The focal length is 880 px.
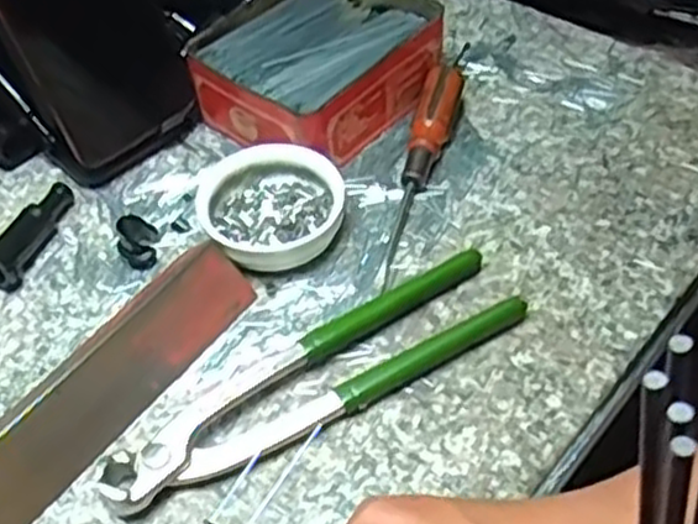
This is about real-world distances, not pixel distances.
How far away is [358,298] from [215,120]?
155 mm

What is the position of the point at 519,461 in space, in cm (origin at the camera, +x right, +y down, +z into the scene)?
(7.0, 8.2, 36.6)

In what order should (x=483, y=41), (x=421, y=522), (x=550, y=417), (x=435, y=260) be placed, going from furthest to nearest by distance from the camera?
(x=483, y=41), (x=435, y=260), (x=550, y=417), (x=421, y=522)

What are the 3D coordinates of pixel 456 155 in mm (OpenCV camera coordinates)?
(59, -59, 490)

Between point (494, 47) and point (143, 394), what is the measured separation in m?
0.315

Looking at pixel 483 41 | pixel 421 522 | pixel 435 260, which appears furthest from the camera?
pixel 483 41

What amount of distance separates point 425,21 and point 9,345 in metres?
0.291

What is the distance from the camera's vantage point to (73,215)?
0.477 metres

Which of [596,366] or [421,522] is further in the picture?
[596,366]

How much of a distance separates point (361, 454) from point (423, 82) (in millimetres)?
230

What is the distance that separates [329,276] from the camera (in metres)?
0.439

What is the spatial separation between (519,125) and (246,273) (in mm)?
184

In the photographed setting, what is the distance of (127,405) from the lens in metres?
0.389

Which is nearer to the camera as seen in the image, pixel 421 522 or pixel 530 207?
pixel 421 522

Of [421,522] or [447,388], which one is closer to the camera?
[421,522]

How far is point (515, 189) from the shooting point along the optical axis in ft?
1.553

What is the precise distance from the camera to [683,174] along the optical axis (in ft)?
1.551

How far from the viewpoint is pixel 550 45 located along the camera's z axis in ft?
1.823

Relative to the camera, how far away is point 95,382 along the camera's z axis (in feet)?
1.253

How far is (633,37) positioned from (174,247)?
1.127ft

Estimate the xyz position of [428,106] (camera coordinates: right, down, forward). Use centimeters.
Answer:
(4.3, -8.5, 48.7)

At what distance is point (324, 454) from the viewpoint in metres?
0.372

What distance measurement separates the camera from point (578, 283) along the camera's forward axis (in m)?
0.427
